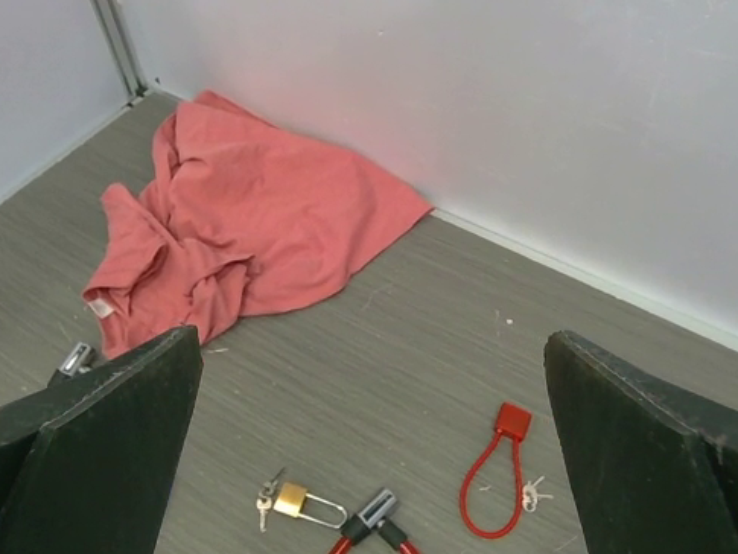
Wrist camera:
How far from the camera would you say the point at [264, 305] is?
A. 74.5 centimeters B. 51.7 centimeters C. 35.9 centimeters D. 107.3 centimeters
A. 74.5 centimeters
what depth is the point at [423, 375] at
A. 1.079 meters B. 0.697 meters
B. 0.697 meters
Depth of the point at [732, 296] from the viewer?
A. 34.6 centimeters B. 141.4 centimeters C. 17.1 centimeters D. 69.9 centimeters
D. 69.9 centimeters
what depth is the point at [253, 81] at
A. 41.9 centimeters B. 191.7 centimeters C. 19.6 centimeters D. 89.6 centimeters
D. 89.6 centimeters
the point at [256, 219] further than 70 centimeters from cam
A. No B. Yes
B. Yes
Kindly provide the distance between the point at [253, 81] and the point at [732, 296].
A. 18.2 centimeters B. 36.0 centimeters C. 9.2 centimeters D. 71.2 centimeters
D. 71.2 centimeters
